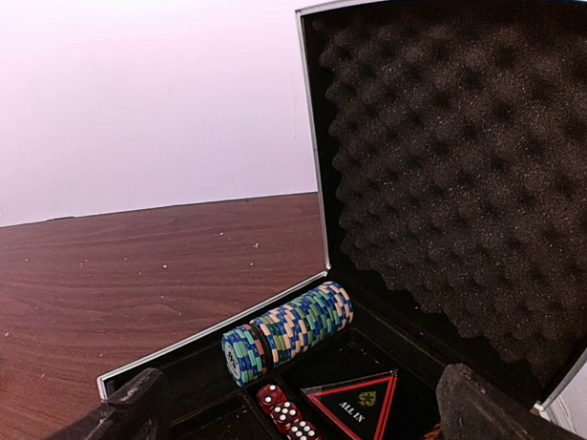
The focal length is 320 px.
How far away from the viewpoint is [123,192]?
49.4 centimetres

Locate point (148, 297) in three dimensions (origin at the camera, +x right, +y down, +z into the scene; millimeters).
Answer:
(-153, 82, 313)

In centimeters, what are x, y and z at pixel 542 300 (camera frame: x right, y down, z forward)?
(12.1, 3.9, 12.2)

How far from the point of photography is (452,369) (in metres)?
0.086

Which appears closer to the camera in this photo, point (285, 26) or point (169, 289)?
point (169, 289)

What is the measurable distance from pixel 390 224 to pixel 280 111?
289 millimetres

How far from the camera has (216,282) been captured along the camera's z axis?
32.7cm

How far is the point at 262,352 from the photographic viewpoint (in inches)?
7.86

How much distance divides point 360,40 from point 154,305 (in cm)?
29.5

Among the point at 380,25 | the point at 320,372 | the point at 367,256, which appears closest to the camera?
the point at 380,25

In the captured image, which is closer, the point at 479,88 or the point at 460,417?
the point at 460,417

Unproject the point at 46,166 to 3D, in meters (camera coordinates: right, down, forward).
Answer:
(-0.454, -0.097, 0.471)

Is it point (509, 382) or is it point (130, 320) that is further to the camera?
point (130, 320)

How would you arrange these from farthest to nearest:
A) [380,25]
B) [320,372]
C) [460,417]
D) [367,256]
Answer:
[367,256] > [320,372] > [380,25] > [460,417]

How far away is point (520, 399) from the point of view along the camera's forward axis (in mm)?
134

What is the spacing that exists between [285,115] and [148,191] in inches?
9.99

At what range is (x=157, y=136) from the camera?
1.479 ft

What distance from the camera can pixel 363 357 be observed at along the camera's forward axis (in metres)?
0.217

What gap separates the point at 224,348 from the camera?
217 millimetres

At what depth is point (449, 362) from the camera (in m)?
0.173

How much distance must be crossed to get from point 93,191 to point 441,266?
54.7 centimetres

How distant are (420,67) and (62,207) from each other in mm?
627

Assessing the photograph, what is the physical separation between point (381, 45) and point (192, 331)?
0.264m
